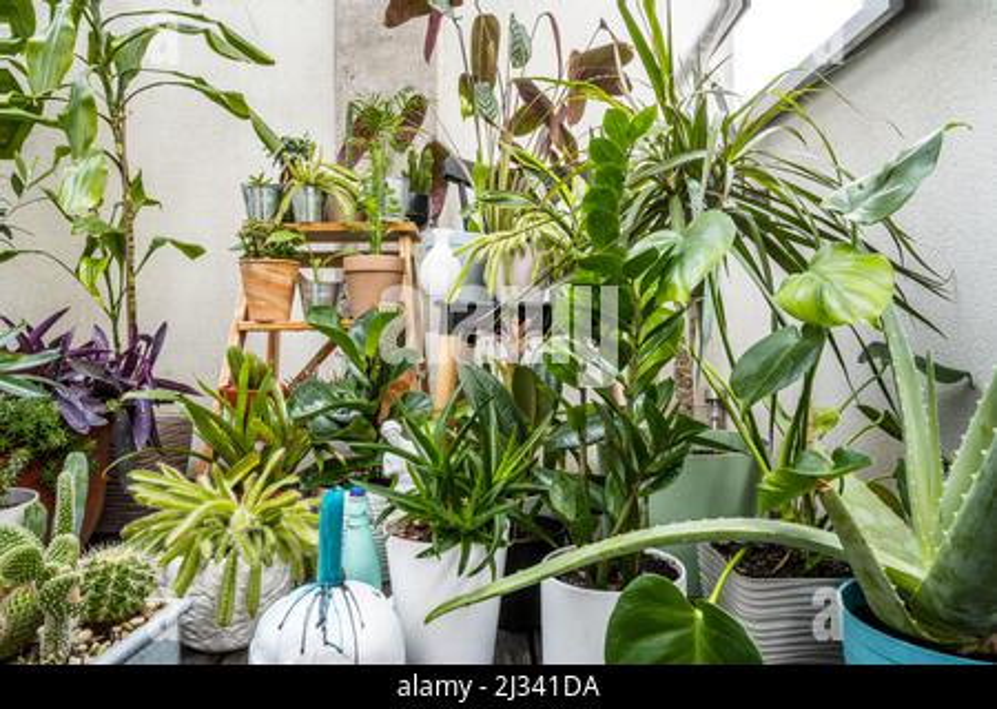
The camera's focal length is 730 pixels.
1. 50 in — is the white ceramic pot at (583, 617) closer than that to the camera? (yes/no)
Yes.
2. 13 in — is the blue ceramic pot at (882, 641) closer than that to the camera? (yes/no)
No.
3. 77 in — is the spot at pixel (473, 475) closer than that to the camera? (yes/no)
Yes.
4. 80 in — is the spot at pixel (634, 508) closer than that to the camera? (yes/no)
Yes.
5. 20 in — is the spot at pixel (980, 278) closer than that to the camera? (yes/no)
No.
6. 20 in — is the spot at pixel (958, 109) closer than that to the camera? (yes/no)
No.
